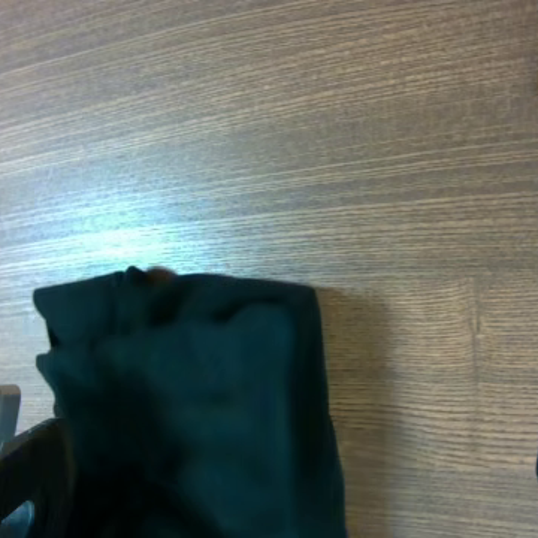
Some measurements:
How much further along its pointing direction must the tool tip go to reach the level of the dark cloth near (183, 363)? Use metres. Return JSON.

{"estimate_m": 0.156}

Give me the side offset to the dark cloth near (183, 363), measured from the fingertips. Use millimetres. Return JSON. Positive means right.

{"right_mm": -77}

